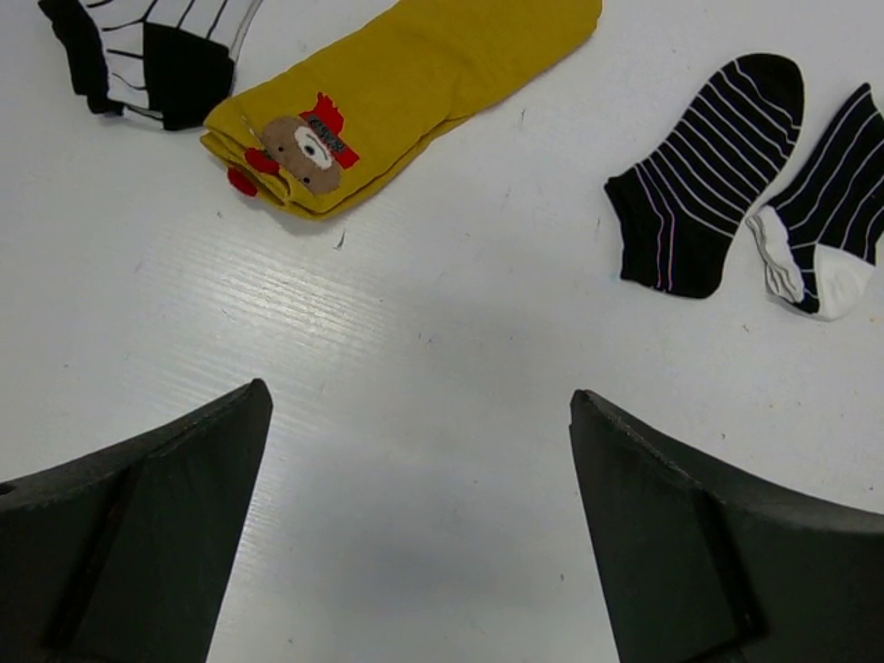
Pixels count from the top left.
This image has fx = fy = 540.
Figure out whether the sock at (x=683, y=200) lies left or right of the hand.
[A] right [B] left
A
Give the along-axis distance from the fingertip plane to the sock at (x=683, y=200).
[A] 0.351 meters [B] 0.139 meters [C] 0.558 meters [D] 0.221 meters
D
